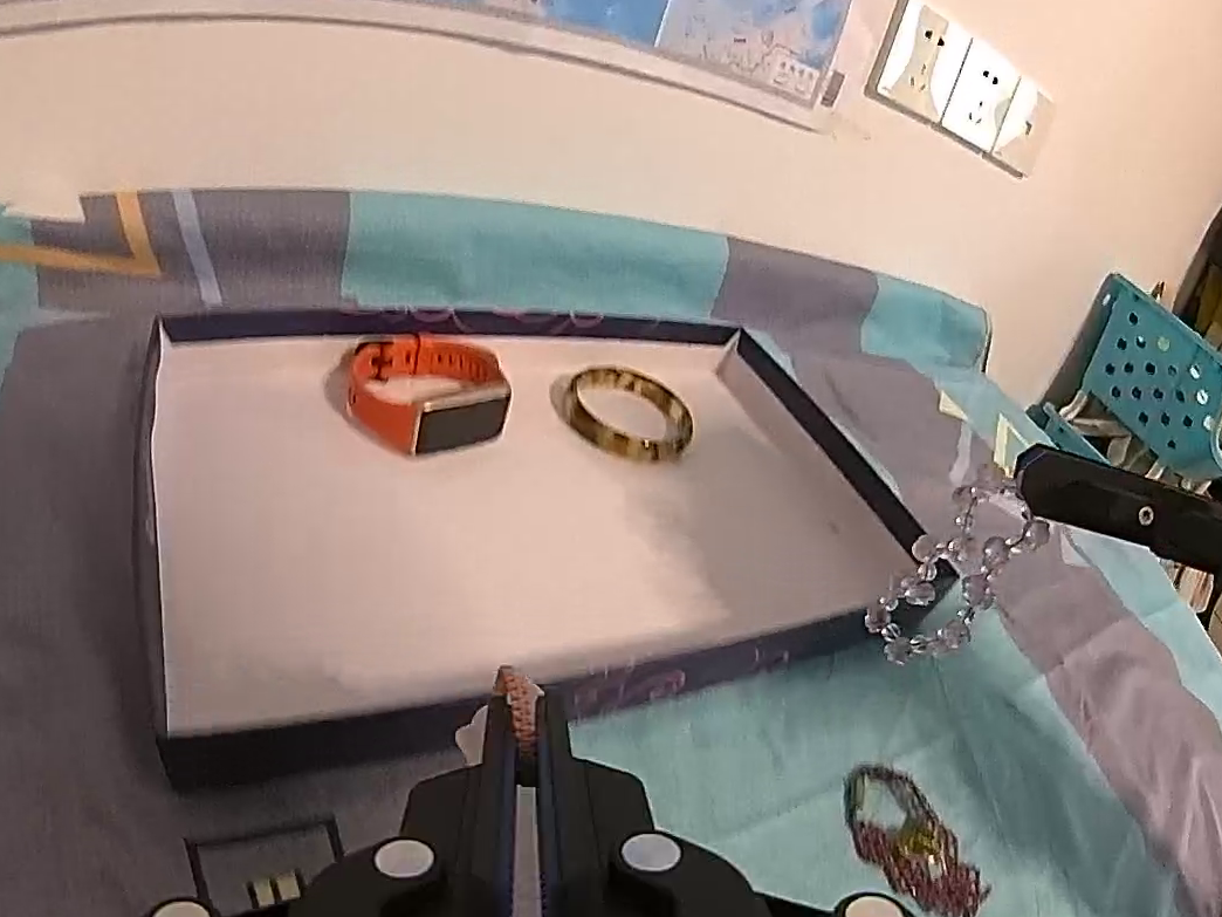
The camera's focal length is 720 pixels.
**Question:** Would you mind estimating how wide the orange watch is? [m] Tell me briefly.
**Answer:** About 0.063 m, judging by the image.

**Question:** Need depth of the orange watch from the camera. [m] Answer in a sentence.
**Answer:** It's about 0.271 m away.

